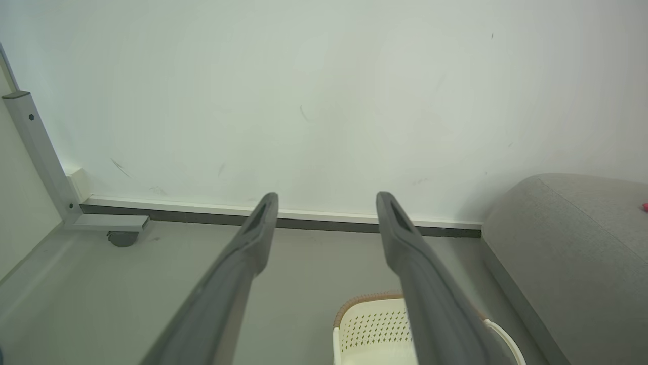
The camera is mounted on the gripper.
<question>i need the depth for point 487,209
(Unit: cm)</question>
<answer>Approx. 78.3 cm.</answer>
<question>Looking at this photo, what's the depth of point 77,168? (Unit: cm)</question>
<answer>Approx. 59.9 cm.</answer>
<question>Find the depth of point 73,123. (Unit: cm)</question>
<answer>Approx. 54.9 cm.</answer>
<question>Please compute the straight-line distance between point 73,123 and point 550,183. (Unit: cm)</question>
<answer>Approx. 111.8 cm.</answer>
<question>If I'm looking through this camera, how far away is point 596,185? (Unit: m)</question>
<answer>Approx. 0.524 m.</answer>
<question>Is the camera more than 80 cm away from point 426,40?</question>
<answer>No.</answer>
